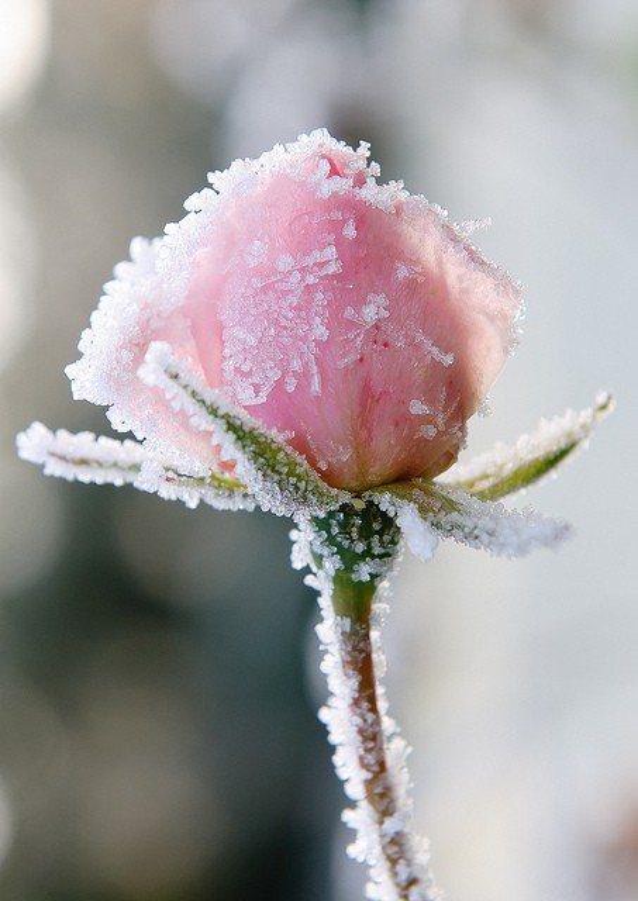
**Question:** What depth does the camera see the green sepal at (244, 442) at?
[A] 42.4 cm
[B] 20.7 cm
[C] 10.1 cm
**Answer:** [C] 10.1 cm

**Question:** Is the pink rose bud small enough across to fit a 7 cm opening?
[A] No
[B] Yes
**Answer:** [B] Yes

